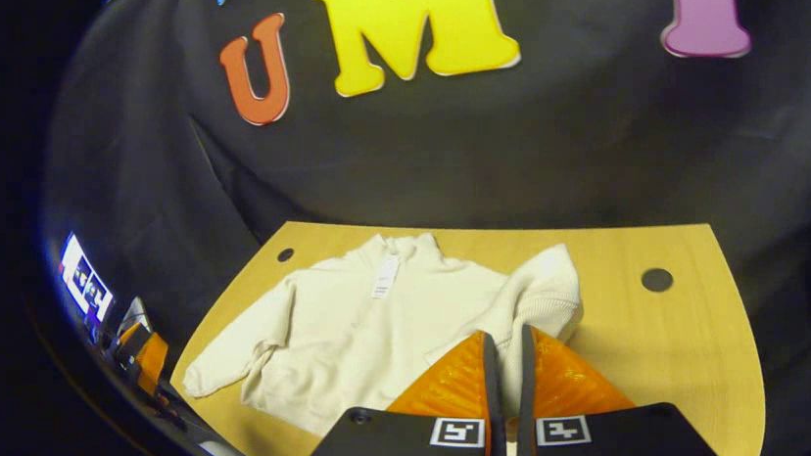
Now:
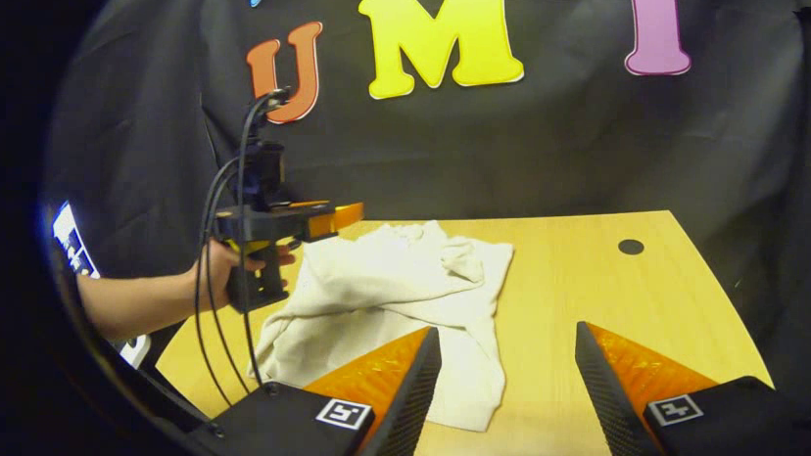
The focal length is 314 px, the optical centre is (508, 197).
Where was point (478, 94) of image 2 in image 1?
[466, 84]
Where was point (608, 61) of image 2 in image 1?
[639, 36]
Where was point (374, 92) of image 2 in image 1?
[341, 89]
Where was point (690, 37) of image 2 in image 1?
[746, 10]
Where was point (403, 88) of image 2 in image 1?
[371, 82]
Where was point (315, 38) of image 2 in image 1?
[278, 31]
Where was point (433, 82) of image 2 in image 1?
[406, 73]
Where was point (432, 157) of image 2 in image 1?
[419, 162]
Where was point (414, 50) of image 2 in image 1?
[378, 35]
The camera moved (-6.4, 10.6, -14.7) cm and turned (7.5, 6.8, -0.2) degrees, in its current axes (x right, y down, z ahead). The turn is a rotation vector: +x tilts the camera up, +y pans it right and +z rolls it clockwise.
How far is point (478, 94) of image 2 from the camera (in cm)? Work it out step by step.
In image 1: (466, 84)
Lens distortion: too large to triangulate
Depth by eye ≈ 63.5 cm
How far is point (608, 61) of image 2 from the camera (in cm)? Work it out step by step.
In image 1: (639, 36)
Lens distortion: too large to triangulate
Depth by eye ≈ 57.5 cm
